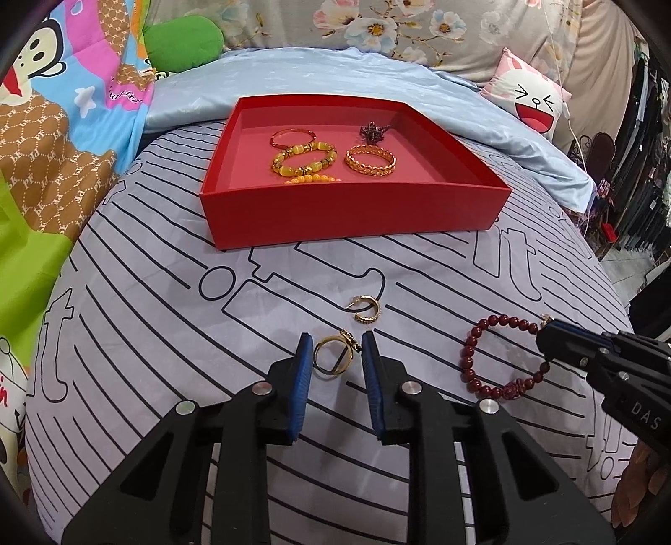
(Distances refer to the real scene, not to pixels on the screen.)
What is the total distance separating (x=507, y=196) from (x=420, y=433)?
0.684 ft

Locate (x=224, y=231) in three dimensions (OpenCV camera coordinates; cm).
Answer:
(-7.2, -2.6, 15.4)

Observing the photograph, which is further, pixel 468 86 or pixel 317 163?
pixel 468 86

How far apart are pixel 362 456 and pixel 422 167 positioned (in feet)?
0.949

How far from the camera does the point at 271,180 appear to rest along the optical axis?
0.739ft

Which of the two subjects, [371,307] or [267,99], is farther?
[267,99]

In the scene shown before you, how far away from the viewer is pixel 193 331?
13.2 cm

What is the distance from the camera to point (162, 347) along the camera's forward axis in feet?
0.401

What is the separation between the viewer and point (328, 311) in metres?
0.152

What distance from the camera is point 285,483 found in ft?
0.299

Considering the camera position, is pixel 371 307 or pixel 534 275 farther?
pixel 534 275

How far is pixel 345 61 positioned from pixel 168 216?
33.05 inches

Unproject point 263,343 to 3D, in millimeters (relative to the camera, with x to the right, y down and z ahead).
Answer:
(-40, 39, 135)

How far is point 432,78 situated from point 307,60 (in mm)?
467

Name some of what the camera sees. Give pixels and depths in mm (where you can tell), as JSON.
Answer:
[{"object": "dark chain", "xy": [373, 129]}, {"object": "gold ring", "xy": [334, 359]}, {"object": "pink face cushion", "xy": [529, 97]}, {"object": "pale blue quilt", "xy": [319, 76], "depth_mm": 434}, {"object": "grey striped sheet", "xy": [168, 319], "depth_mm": 134}, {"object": "gold hoop earring", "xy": [365, 309]}]

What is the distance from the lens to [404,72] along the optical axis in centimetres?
67.3

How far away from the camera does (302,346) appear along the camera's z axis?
0.102 m

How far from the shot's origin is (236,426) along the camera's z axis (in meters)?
0.055
